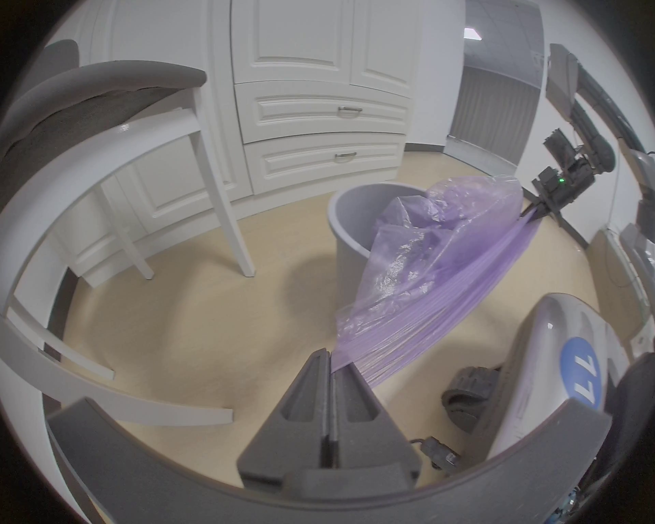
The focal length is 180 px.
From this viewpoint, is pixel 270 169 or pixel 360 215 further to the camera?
pixel 270 169

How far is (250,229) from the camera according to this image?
1.914ft

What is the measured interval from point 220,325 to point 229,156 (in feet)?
1.60

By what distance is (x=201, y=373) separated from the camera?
27.2 centimetres

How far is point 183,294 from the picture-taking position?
0.39m

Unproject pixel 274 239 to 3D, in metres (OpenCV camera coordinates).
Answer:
(-0.169, -0.074, 0.547)

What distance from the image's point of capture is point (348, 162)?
70.4 cm

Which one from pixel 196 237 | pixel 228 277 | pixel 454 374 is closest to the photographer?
pixel 454 374

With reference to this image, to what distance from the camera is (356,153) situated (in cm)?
69.1

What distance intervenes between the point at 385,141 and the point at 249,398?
1.03m

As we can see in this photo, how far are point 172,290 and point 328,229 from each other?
0.52 m

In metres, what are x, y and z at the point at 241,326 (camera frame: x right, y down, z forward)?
(-0.188, 0.140, 0.350)

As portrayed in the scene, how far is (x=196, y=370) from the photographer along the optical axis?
27.3 cm

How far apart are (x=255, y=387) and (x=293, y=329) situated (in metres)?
0.14

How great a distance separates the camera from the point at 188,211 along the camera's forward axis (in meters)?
0.48

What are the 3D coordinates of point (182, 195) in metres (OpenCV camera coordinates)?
(-0.460, -0.212, 0.441)

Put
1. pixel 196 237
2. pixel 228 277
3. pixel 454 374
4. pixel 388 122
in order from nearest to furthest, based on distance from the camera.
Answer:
pixel 454 374 < pixel 228 277 < pixel 196 237 < pixel 388 122

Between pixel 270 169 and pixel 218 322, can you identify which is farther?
pixel 270 169

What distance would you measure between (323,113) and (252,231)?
0.49 metres

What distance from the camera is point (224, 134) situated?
0.40 meters

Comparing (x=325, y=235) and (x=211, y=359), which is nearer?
(x=211, y=359)

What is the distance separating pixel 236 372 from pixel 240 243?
26.7 centimetres

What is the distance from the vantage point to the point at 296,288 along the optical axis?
0.42 metres
